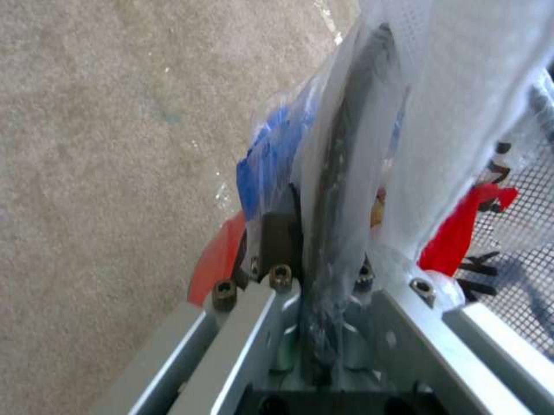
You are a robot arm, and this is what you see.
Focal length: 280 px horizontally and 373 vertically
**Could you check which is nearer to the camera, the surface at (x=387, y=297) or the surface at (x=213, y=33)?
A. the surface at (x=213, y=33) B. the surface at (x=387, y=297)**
B

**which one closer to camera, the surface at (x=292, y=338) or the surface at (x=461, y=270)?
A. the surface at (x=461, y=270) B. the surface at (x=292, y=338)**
B

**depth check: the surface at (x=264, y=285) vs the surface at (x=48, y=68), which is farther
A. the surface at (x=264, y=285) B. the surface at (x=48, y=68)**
B

